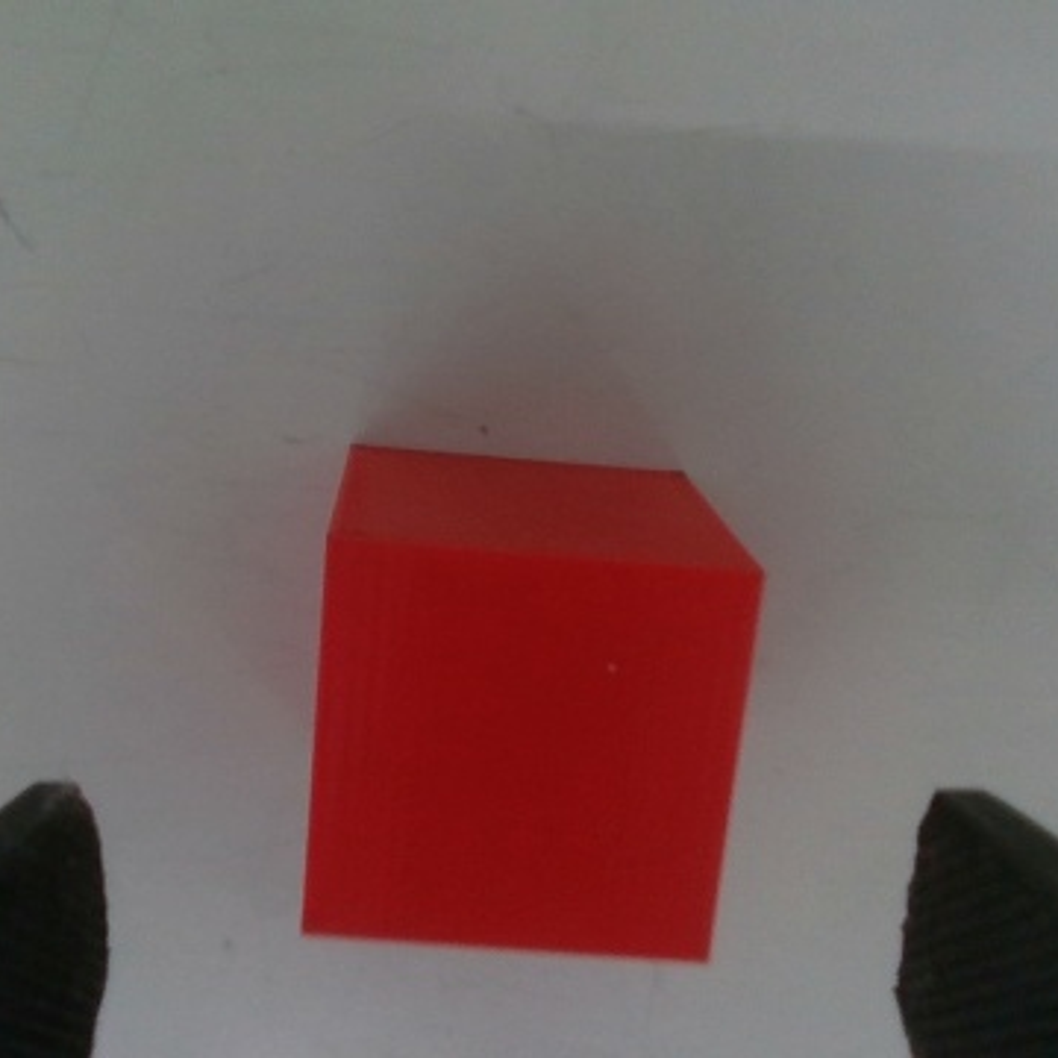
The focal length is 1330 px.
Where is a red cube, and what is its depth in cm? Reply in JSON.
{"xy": [533, 700], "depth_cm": 14.7}
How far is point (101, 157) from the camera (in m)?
0.181
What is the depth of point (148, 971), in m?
0.212
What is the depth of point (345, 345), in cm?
18.8
